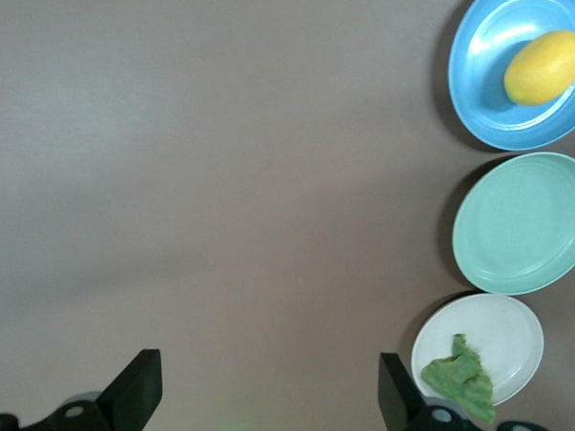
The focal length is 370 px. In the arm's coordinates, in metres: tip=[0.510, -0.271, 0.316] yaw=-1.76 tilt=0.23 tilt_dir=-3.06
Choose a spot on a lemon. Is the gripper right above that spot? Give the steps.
Lemon: pixel (548, 65)
Spot straight below the gripper: (269, 202)
Error right in the image: about 0.288 m
Error up in the image: about 0.152 m
Image right, in the arm's axes = (cos(yaw), sin(yaw)) = (cos(-1.76), sin(-1.76)) = (-0.188, -0.982)
Image up, in the arm's axes = (-sin(yaw), cos(yaw)) = (0.982, -0.188)
Move = error right * image right + error up * image up = 0.288 * (-0.188, -0.982) + 0.152 * (0.982, -0.188) = (0.095, -0.311) m
New position = tip + move = (0.510, -0.271) + (0.095, -0.311) = (0.605, -0.582) m
Length of the move = sqrt(0.095^2 + (-0.311)^2) = 0.325 m
Lined up (within 0.02 m)? 0.325 >= 0.02, so no
